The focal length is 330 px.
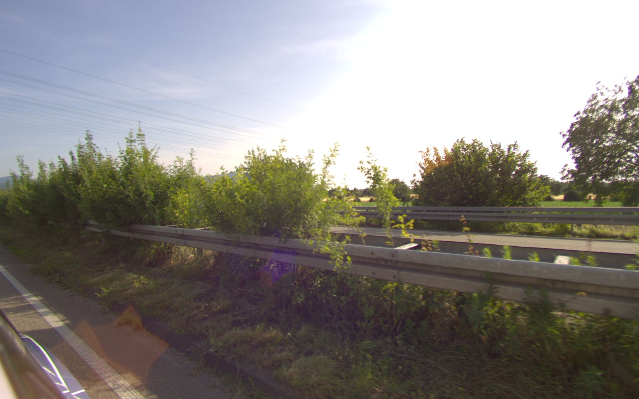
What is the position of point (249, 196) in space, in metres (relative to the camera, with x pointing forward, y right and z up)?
(4.28, -0.84, 0.03)

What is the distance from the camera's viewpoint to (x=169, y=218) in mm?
6005

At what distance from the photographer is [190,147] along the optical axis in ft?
23.9

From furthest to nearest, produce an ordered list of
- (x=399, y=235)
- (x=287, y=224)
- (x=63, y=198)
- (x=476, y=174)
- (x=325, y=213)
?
1. (x=325, y=213)
2. (x=476, y=174)
3. (x=63, y=198)
4. (x=287, y=224)
5. (x=399, y=235)

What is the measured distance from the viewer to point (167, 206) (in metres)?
6.08

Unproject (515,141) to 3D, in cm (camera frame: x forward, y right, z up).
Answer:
(1466, 889, 246)

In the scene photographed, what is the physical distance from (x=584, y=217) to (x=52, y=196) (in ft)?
57.6

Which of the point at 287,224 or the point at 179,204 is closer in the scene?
the point at 287,224

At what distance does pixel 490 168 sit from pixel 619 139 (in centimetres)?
2071

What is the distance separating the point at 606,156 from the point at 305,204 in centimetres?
3448

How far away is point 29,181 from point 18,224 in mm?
4339

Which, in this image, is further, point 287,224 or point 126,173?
point 126,173

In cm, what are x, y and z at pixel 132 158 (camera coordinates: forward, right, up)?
(712, -389, 83)

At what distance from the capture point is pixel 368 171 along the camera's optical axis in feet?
13.0

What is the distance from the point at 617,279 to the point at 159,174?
7.13 m

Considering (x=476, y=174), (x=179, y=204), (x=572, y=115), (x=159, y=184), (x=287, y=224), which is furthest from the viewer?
(x=572, y=115)

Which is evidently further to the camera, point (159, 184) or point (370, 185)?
point (159, 184)

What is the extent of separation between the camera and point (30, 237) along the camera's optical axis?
44.8 feet

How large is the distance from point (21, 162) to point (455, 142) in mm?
20100

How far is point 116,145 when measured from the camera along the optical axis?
7011mm

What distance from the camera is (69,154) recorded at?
10627mm

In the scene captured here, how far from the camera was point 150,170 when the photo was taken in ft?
21.8

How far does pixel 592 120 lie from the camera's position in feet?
88.5
